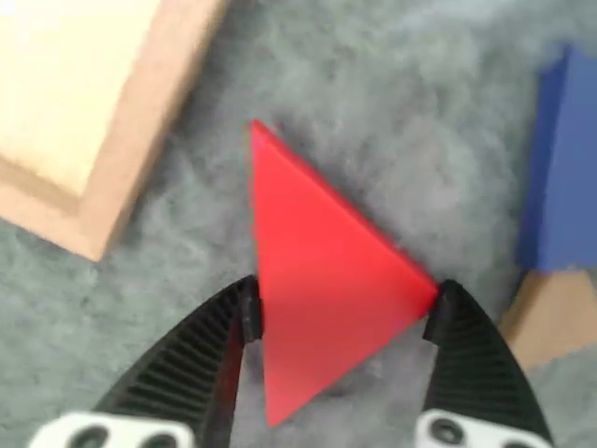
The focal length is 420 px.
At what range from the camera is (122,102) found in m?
0.095

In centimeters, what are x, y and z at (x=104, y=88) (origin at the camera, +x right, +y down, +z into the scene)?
(-4.5, -3.1, 10.1)

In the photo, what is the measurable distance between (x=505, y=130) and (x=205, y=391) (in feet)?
0.298

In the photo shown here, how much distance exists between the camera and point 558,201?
10.3 centimetres

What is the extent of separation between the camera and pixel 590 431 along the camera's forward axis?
15.5 cm

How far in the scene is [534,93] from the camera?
99 millimetres

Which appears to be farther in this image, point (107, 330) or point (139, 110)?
point (107, 330)

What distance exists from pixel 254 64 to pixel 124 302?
0.267ft

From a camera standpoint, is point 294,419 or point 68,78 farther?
point 294,419

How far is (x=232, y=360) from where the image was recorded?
102 millimetres

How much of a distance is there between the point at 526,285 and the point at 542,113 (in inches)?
1.94

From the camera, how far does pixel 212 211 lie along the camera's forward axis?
115 mm

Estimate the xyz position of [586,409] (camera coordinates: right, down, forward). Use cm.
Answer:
(10.4, 6.7, 14.9)

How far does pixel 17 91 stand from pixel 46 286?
5.8cm

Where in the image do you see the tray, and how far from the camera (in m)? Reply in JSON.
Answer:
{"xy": [122, 150], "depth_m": 0.100}

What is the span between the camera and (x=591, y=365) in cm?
13.9

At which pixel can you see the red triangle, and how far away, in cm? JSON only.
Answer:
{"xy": [322, 299], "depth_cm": 11.4}

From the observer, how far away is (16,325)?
135mm

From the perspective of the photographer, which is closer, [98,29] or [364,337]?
[98,29]
